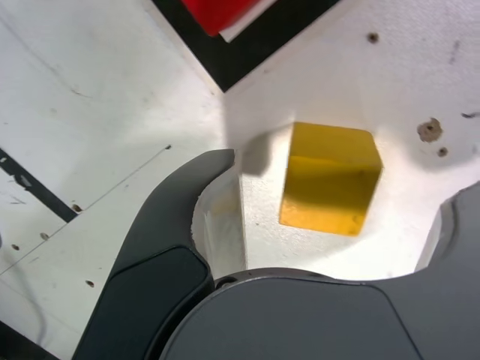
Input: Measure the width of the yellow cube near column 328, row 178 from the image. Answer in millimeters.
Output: Just about 39 millimeters.
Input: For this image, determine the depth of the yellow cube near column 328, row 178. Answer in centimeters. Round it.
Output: The depth is 13 centimeters.
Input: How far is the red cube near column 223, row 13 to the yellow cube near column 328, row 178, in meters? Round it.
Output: About 0.08 meters, straight-line.
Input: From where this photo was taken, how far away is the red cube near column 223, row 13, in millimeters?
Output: Somewhere near 100 millimeters.
